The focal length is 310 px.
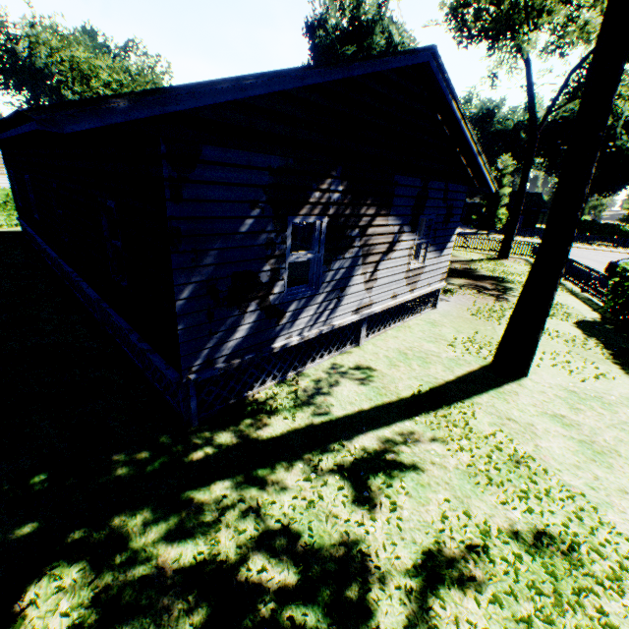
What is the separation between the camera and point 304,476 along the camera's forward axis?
481 cm

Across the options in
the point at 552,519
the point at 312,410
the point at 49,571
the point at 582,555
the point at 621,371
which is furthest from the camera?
the point at 621,371

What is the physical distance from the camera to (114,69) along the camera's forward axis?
68.4 metres

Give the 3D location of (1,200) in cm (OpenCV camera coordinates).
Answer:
(-1880, -688, 1889)

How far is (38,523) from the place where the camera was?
3879mm

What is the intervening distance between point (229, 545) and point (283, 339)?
355cm

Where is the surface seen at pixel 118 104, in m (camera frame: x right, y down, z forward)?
(-1.82, -1.95, 2.92)

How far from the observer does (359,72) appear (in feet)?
16.3

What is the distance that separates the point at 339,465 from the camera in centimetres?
496

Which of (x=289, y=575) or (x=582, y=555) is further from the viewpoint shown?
(x=582, y=555)

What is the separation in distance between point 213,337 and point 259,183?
260 cm

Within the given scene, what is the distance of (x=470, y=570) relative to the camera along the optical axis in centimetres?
378

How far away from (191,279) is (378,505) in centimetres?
423

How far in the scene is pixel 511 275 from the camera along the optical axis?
18719mm

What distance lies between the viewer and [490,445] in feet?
18.6

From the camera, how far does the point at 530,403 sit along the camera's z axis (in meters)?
7.04

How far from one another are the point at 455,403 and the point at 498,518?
2.61m

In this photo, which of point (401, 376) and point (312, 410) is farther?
point (401, 376)

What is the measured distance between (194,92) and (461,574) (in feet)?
20.6

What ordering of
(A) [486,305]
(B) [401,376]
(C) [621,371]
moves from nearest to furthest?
1. (B) [401,376]
2. (C) [621,371]
3. (A) [486,305]

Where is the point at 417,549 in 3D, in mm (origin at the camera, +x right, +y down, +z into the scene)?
(1264, 2896, 3869)

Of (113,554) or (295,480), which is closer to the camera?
(113,554)

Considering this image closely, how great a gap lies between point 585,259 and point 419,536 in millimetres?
32555
